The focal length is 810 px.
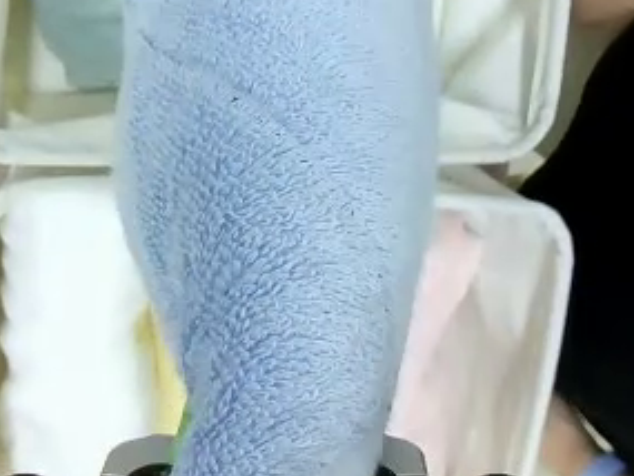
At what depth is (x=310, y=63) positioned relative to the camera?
111 mm

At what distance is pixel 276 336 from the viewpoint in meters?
0.103

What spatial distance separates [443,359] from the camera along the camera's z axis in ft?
1.532

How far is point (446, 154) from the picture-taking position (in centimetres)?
37.3

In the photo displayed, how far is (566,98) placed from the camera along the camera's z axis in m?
0.580

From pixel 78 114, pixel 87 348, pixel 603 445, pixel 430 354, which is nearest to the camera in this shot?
pixel 87 348

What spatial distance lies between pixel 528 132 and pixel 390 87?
28.8cm

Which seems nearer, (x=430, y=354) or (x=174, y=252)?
(x=174, y=252)

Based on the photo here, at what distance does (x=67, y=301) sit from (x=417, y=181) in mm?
278

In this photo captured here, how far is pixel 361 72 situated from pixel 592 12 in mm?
507

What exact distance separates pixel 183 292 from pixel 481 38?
14.62 inches

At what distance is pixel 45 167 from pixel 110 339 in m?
0.093

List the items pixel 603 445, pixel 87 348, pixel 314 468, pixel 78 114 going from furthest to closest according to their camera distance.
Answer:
1. pixel 603 445
2. pixel 78 114
3. pixel 87 348
4. pixel 314 468

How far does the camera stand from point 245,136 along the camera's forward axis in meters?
0.110

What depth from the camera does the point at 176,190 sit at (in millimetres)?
112

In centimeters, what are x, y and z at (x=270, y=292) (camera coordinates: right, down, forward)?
(-0.6, 0.7, 10.5)

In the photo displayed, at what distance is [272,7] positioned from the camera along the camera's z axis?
112 millimetres

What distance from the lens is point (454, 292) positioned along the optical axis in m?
0.437

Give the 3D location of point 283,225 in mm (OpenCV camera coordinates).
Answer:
(-4, -2, 107)

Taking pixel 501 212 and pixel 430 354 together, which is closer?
pixel 501 212

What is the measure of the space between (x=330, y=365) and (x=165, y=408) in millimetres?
332

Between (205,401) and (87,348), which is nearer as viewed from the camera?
(205,401)

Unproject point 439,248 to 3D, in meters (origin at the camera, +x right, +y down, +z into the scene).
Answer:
(0.063, 0.006, 0.417)
